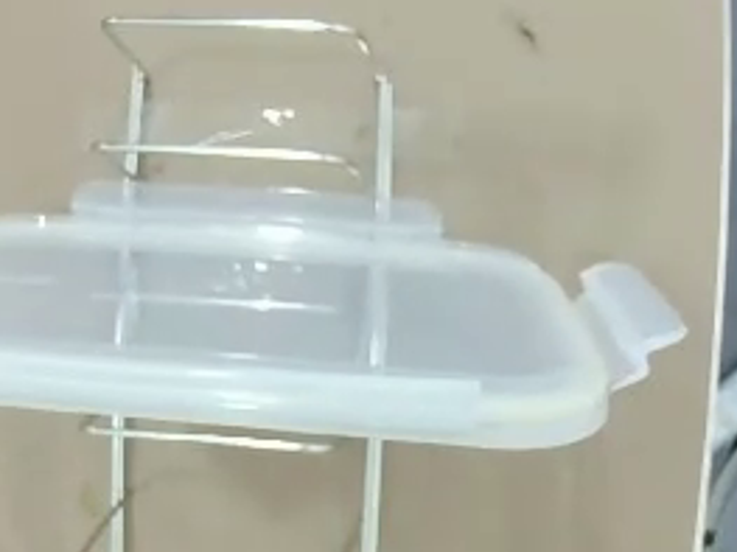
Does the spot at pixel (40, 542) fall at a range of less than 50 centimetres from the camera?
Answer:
yes
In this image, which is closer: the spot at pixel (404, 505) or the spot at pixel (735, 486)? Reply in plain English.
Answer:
When the spot at pixel (404, 505) and the spot at pixel (735, 486) are compared by distance to the camera, the closer is the spot at pixel (404, 505).
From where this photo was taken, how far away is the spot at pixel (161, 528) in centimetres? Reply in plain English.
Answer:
The estimated depth of the spot at pixel (161, 528) from the camera is 35.5 centimetres.
